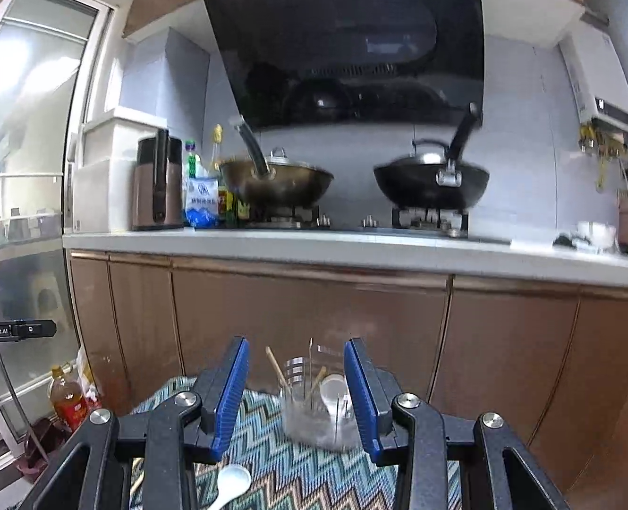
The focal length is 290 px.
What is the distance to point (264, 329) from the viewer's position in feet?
1.824

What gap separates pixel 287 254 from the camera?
514 mm

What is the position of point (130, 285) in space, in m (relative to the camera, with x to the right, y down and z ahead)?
(-0.481, 0.076, 0.652)

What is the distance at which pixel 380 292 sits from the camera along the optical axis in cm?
48.6

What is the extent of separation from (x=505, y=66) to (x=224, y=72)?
1227 millimetres

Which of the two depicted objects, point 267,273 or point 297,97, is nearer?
point 267,273

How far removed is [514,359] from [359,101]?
894mm

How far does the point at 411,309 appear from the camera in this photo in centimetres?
47.6

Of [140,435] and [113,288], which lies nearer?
[140,435]

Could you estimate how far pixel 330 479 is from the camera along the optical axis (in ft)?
1.120

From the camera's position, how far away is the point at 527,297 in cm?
41.6

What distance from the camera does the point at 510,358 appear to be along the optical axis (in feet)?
1.434

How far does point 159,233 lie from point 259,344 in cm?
35.4

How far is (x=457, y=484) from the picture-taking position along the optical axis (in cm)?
29.6

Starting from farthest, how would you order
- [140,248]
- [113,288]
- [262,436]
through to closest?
[113,288], [140,248], [262,436]

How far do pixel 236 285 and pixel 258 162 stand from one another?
0.912 ft

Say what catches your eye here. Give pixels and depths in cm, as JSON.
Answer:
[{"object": "white counter", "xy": [337, 248], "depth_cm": 48.9}, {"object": "mat", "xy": [313, 492], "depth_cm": 31.6}, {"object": "white spoon", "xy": [226, 487], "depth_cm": 30.3}]

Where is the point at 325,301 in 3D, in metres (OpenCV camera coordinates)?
(0.020, 0.083, 0.514)
